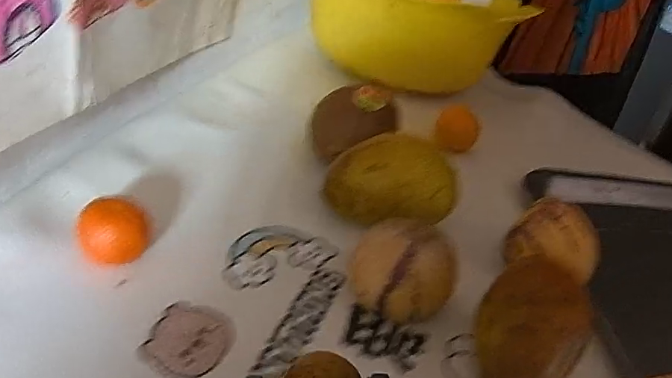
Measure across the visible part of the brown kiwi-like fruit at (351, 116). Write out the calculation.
Real size ~ 5.7 cm
Edge pixels: (311, 136), (393, 97)
Size in pixels = sqrt((393 - 311)**2 + (136 - 97)**2) = 91 px
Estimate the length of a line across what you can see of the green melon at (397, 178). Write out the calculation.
Real size ~ 7.0 cm
Edge pixels: (324, 180), (456, 177)
Size in pixels = sqrt((456 - 324)**2 + (180 - 177)**2) = 132 px
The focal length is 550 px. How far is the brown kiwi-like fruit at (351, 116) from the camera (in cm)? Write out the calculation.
Depth = focal length * real size / size in pixels = 550 * 5.7 / 91 = 34.5 cm
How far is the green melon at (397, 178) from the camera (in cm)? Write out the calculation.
Depth = focal length * real size / size in pixels = 550 * 7.0 / 132 = 29.2 cm
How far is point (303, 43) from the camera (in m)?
0.50
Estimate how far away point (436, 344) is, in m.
0.24
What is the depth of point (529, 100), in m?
0.52
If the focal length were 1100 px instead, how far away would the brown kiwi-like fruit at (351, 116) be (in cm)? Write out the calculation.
Depth = focal length * real size / size in pixels = 1100 * 5.7 / 91 = 68.9 cm
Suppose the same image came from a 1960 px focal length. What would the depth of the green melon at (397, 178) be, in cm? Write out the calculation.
Depth = focal length * real size / size in pixels = 1960 * 7.0 / 132 = 103.9 cm
